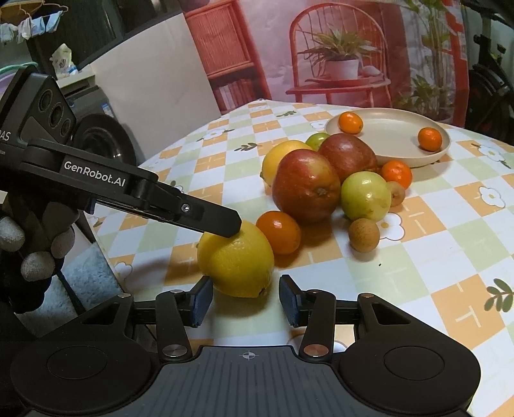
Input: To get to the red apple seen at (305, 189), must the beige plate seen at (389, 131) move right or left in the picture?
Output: left
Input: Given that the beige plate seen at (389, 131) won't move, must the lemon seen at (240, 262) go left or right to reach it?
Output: right
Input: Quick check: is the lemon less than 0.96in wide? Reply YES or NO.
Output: NO
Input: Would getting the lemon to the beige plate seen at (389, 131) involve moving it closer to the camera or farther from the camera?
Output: farther
